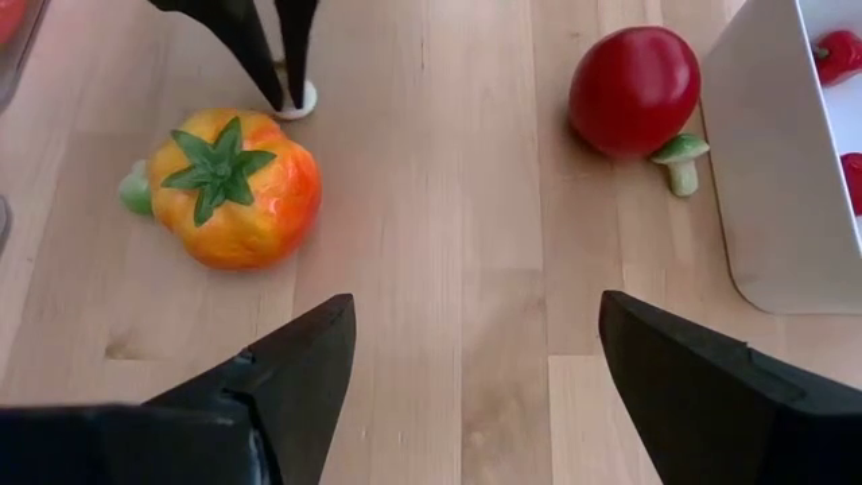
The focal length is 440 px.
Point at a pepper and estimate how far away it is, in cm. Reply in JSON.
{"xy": [225, 183], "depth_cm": 19.3}
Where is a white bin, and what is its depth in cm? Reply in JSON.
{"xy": [783, 125], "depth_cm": 22.2}
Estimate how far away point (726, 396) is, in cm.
6.5
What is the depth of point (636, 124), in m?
0.238
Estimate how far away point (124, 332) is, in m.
0.232
